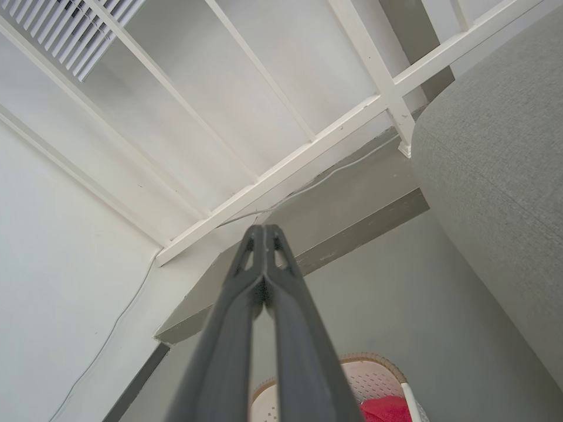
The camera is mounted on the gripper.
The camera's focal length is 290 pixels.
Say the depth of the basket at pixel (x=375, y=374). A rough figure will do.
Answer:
approximately 42 centimeters
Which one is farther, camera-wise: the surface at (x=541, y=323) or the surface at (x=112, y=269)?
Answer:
the surface at (x=112, y=269)
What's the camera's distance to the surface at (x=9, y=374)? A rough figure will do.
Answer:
approximately 69 centimeters
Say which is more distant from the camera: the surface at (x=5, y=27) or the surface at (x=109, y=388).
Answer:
the surface at (x=109, y=388)
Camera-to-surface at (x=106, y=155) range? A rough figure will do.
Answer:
approximately 83 centimeters
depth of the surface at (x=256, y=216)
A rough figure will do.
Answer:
approximately 111 centimeters
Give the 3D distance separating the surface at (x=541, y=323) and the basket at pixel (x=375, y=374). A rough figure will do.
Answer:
approximately 24 centimeters
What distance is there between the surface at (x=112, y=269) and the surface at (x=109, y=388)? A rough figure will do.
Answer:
approximately 39 centimeters
